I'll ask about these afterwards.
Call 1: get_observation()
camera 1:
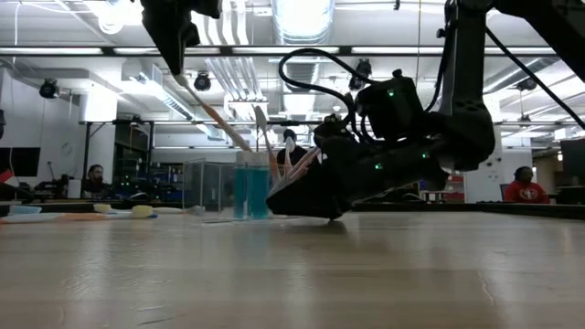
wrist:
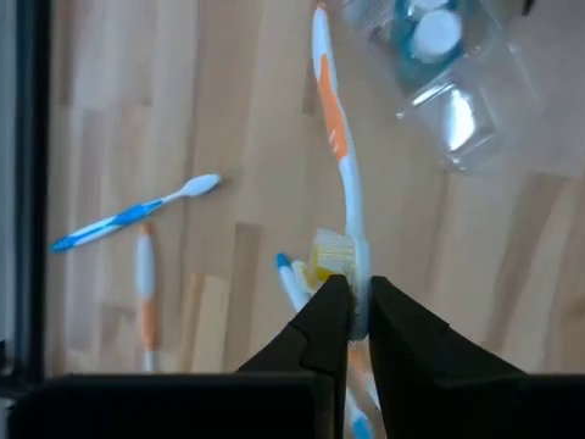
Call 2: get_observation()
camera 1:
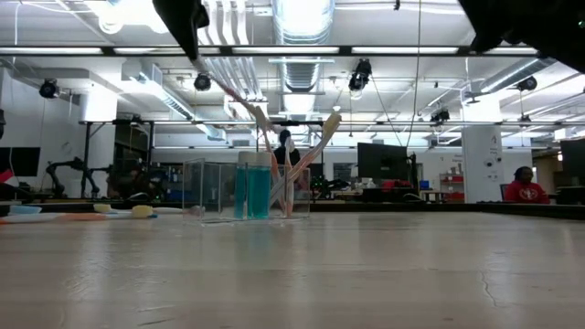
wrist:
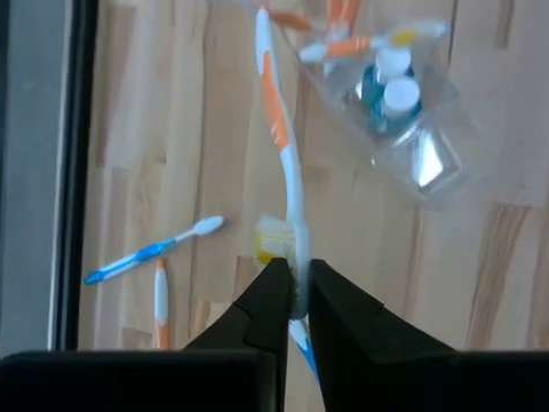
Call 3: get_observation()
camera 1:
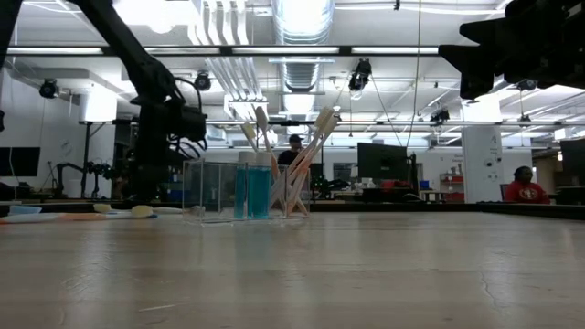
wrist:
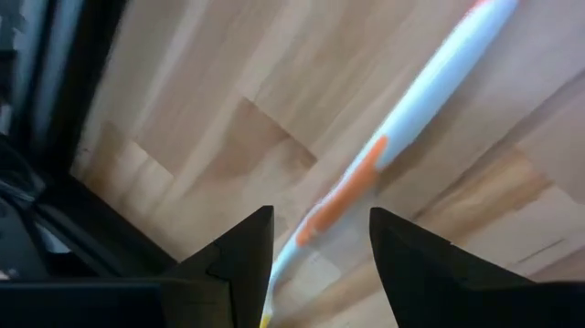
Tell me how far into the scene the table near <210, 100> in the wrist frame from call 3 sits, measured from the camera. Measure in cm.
12.0 cm

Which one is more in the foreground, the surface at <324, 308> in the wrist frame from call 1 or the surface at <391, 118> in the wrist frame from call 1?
The surface at <324, 308> in the wrist frame from call 1

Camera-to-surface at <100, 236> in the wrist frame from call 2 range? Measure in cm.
40.8 cm

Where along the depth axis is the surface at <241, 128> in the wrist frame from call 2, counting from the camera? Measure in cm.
36.8 cm

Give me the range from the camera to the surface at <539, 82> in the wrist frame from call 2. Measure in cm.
31.1 cm

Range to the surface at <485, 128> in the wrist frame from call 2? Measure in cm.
32.1 cm

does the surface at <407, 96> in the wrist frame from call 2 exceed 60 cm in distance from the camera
No

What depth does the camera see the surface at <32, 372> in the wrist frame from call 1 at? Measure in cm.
40.2 cm

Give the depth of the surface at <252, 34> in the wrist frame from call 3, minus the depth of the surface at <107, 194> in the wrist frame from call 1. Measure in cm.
-26.2 cm

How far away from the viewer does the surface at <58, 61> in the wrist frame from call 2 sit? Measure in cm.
43.9 cm

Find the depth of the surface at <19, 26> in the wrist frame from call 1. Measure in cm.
34.5 cm

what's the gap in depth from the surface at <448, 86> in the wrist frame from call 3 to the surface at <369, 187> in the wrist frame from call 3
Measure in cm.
2.2 cm

